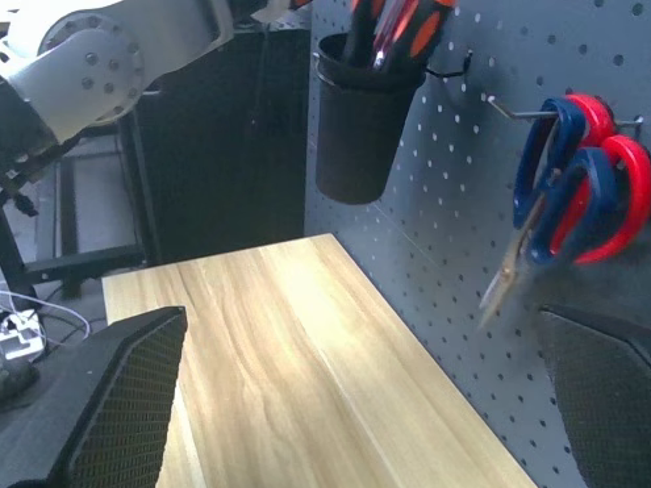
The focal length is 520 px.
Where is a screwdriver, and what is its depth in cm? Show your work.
Pixel: (420, 26)
Opposite edges: (400, 19), (440, 36)
Size in the image = sqrt((440 - 400)**2 + (36 - 19)**2) = 43 px
Physical size ~ 2.7 cm
Distance = focal length * physical size / size in the image = 520 * 2.7 / 43 = 32.7 cm
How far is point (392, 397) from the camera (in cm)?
45.3
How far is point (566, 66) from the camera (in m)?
0.284
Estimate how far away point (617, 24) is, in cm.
25.2
